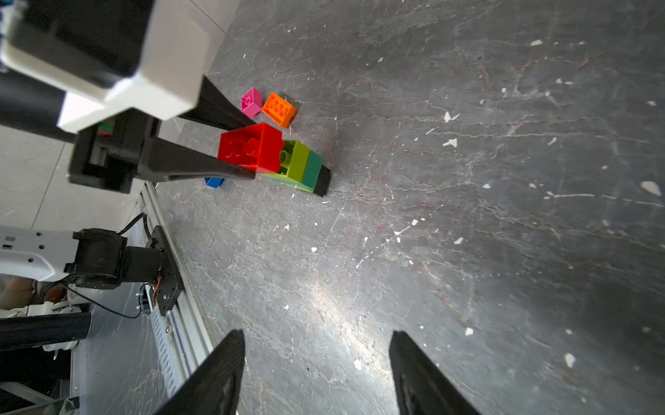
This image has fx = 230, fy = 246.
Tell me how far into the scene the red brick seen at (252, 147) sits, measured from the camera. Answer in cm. approx. 18.5cm
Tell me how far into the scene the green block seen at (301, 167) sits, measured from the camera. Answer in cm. approx. 22.0cm
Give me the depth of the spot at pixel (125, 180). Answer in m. approx. 0.149m
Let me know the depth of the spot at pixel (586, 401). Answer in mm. approx. 134mm
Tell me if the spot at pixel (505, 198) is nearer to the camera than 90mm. no
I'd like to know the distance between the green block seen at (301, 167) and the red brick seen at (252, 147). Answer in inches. approx. 2.0in
